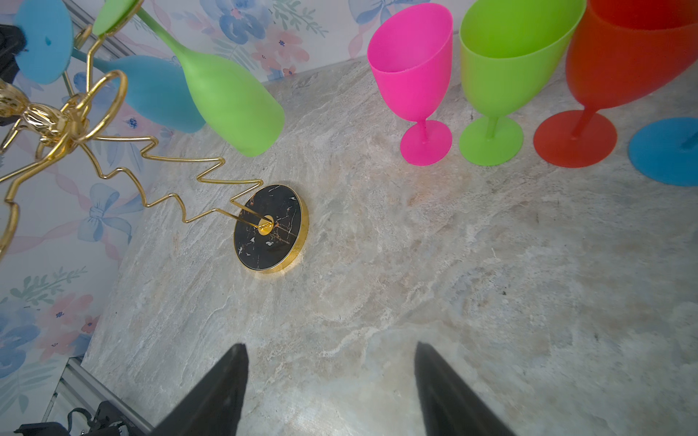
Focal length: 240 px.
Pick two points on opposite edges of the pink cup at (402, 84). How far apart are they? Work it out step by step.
Real size ≈ 7.4 cm
Edge pixels: (377, 84), (448, 84)
Size in the image = 448 − 377 = 71 px
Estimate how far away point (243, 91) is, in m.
0.272
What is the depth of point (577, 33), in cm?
19.3
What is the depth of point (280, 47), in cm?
54.7
